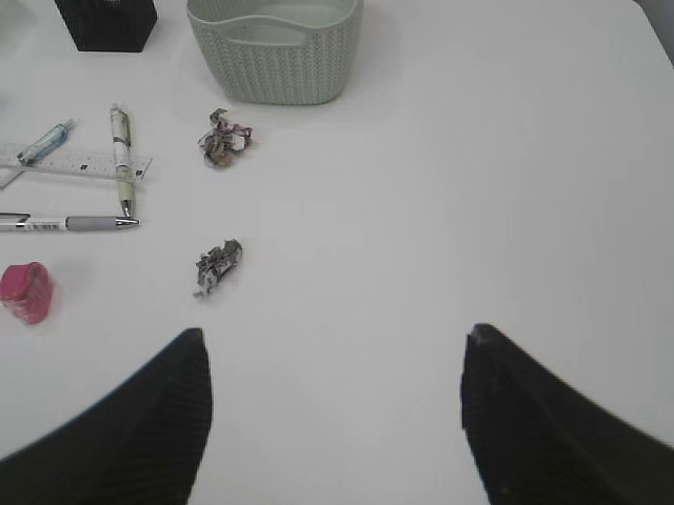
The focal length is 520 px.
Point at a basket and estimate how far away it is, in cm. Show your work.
Location: (276, 47)
Edges: (201, 53), (355, 53)
Span in pixels = 355 - 201 = 154 px
Real span: about 14.1 cm
Depth = focal length * real span / span in pixels = 520 * 14.1 / 154 = 47.6 cm
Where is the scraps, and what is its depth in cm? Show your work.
Location: (216, 262)
Edges: (197, 284), (236, 241)
Span in pixels = sqrt((236 - 197)^2 + (284 - 241)^2) = 58 px
Real span: about 4.6 cm
Depth = focal length * real span / span in pixels = 520 * 4.6 / 58 = 41.2 cm
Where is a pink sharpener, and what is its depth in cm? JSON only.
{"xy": [24, 291], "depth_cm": 36.0}
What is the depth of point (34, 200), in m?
0.45
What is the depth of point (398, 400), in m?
0.34
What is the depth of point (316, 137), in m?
0.49
